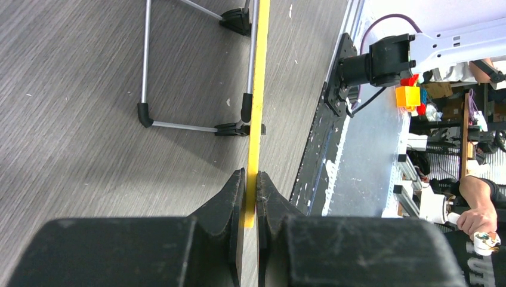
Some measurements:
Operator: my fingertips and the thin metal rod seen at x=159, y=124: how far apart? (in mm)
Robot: 171
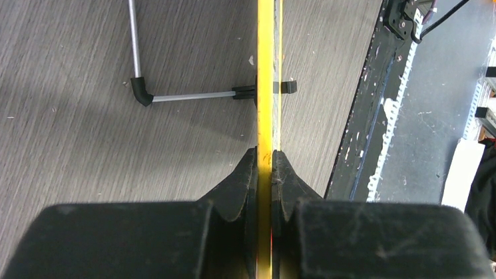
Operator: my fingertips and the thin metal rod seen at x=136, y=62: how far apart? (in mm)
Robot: 160
